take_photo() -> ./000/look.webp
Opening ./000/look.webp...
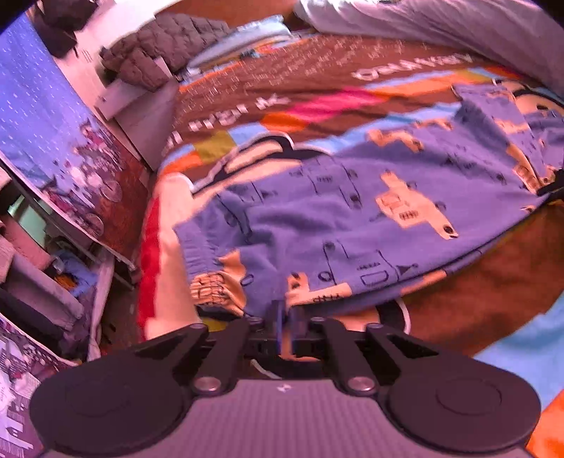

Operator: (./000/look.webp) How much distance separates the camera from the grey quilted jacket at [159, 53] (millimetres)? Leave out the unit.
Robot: 913
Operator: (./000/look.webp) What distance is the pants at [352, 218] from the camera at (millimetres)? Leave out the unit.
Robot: 192
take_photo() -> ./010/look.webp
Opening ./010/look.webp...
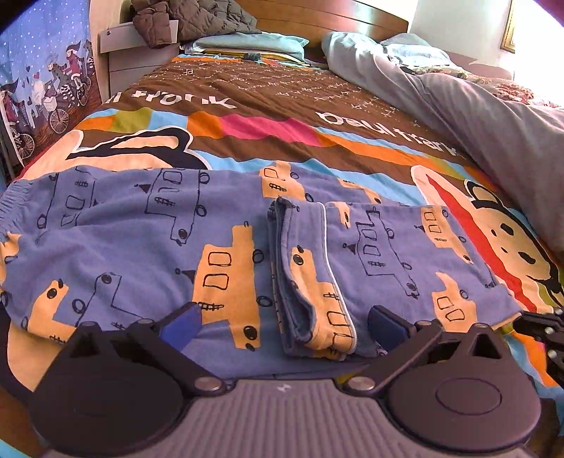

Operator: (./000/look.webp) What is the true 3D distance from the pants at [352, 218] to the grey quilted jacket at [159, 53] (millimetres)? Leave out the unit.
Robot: 1340
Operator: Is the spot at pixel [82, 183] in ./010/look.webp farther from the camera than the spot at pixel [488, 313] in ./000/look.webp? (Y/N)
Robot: Y.
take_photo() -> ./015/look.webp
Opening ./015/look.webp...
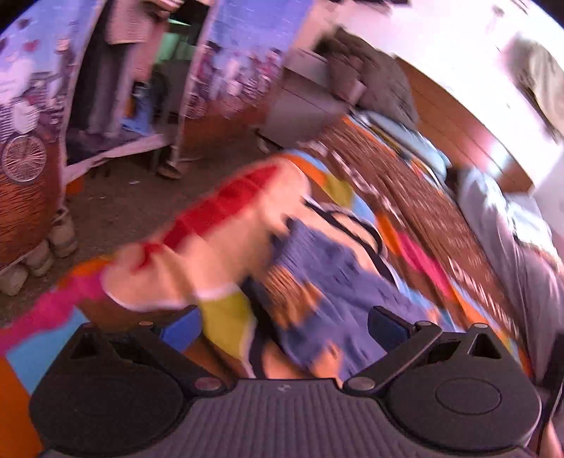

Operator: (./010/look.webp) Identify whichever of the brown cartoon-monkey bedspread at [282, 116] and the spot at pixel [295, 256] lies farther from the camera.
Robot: brown cartoon-monkey bedspread at [282, 116]
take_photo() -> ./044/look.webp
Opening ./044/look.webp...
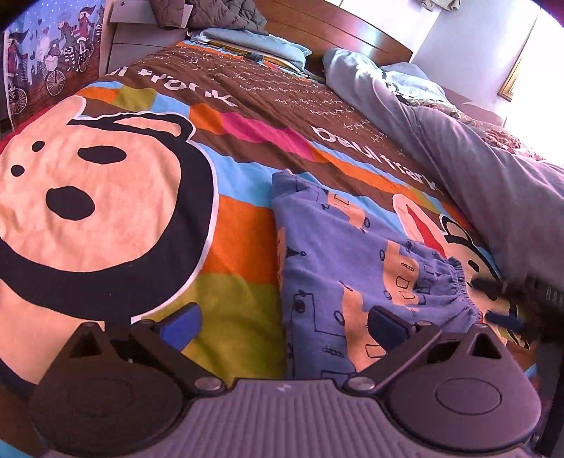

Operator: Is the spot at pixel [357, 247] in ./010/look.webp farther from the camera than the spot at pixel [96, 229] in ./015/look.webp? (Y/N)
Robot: N.
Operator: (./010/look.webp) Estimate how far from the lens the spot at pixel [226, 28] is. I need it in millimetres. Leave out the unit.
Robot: 993
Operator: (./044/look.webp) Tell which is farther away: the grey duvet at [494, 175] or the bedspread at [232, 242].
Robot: grey duvet
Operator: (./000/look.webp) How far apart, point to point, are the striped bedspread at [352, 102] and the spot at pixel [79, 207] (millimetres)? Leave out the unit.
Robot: 793
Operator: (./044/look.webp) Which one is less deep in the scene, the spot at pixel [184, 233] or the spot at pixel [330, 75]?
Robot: spot at pixel [184, 233]
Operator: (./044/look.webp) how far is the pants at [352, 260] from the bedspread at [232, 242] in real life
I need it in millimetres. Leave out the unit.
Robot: 93
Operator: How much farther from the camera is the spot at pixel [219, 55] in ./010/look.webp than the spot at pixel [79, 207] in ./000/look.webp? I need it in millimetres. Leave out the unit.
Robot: 405
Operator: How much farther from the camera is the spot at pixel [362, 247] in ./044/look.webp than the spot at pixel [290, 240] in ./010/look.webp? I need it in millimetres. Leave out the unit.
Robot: 31
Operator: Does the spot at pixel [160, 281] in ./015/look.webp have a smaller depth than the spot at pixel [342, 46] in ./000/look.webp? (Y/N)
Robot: Y.
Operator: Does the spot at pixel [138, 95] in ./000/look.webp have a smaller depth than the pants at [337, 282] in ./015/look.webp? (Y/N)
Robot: N.
